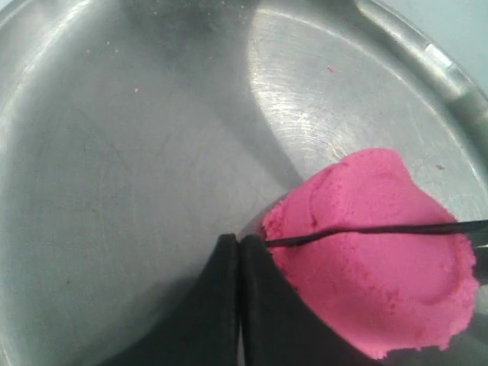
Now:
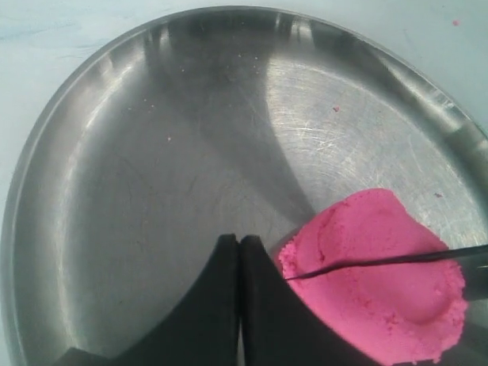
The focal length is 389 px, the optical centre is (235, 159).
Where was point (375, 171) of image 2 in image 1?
[373, 138]
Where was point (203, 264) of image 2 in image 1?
[174, 238]
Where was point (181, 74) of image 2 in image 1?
[152, 16]
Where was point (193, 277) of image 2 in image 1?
[162, 252]
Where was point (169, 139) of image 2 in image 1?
[136, 90]
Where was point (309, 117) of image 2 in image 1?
[301, 76]
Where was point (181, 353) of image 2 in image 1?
on the gripper
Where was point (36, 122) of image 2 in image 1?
out of view
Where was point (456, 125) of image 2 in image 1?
[460, 91]
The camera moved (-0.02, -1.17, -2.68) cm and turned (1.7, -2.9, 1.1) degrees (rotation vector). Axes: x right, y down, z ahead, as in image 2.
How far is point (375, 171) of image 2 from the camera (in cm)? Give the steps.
In image 1: (373, 138)
Lens distortion: small
With the camera's turn undone = (373, 138) rotated by (-1.7, 2.9, -1.1) degrees = (395, 146)
Disparity in y = 146 - 171 = -25 px
Pixels from centre = 146 - 159 = -13 px
Depth = (focal length * move down - pixels from centre * move ahead) / disparity = (389 * (-1.17) - (-13) * (-2.68)) / (-25) = (-455.13 - 34.84) / (-25) = -489.97 / (-25) = 19.6 cm
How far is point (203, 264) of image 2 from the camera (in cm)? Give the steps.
In image 1: (174, 238)
Lens distortion: small
With the camera's turn undone = (174, 238) rotated by (-1.7, 2.9, -1.1) degrees = (195, 251)
Disparity in y = 251 - 264 = -13 px
Pixels from centre = 251 - 159 = 92 px
Depth = (focal length * move down - pixels from centre * move ahead) / disparity = (389 * (-1.17) - 92 * (-2.68)) / (-13) = (-455.13 - (-246.56)) / (-13) = -208.57 / (-13) = 16.0 cm
